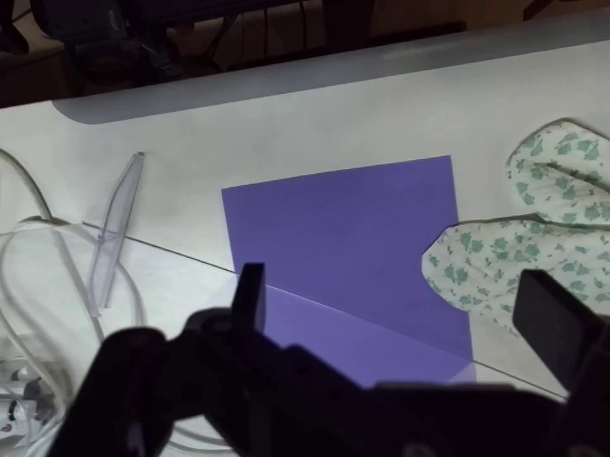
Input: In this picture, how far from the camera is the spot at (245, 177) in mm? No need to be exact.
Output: 529 mm.
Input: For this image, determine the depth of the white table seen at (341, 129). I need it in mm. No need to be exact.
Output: 514 mm.
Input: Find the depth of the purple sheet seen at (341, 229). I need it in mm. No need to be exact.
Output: 528 mm.
